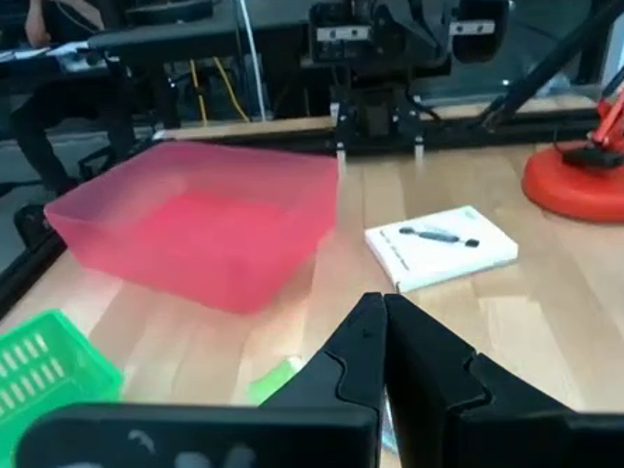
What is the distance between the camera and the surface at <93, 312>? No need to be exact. 42 cm
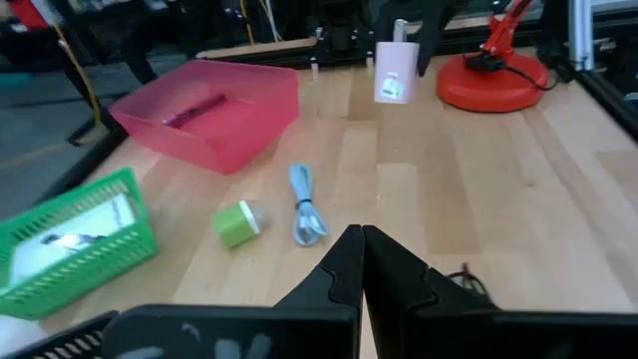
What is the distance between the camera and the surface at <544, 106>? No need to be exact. 43 cm
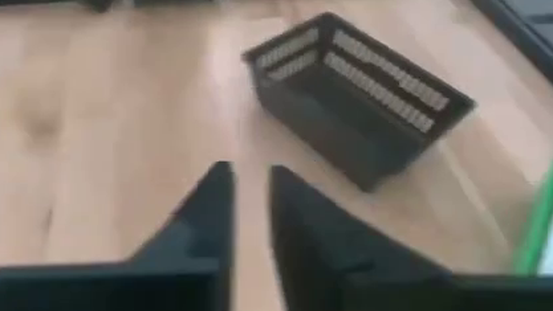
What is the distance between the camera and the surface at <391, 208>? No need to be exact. 35 cm
